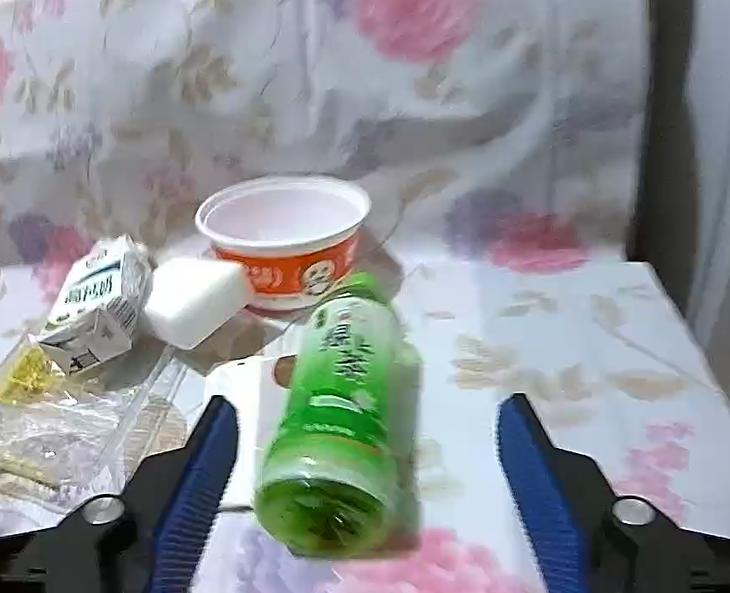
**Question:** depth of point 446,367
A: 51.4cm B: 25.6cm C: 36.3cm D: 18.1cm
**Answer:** C: 36.3cm

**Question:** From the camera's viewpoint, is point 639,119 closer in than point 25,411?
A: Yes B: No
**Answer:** B: No

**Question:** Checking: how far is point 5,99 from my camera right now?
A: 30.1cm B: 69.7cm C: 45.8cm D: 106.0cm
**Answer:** C: 45.8cm

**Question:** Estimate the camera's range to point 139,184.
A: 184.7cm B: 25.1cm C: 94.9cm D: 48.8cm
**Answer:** D: 48.8cm

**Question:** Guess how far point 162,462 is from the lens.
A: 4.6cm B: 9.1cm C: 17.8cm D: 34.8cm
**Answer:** B: 9.1cm

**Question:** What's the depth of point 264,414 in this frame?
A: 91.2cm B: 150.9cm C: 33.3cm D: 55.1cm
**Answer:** C: 33.3cm

